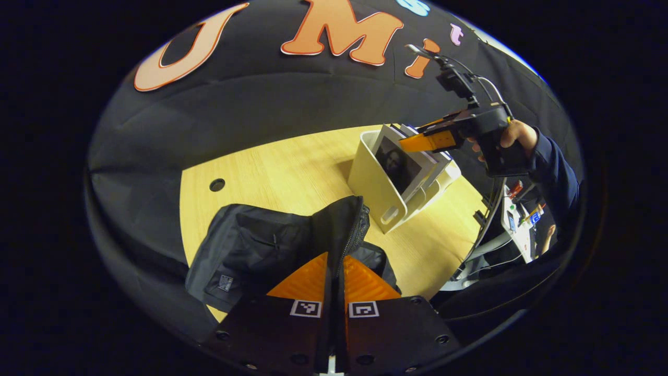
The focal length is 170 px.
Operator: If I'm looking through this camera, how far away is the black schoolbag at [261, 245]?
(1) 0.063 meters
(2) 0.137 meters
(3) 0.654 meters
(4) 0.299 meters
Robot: 4
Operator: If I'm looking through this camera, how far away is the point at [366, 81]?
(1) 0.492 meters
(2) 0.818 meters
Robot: 1
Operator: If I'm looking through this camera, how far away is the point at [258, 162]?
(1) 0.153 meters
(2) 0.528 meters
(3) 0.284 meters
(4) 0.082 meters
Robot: 2
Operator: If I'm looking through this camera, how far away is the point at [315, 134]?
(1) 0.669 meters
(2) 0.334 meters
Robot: 1
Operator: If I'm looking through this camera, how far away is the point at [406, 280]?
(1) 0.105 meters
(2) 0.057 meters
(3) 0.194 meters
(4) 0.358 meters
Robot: 4
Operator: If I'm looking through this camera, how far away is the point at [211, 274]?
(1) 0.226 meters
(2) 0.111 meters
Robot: 1
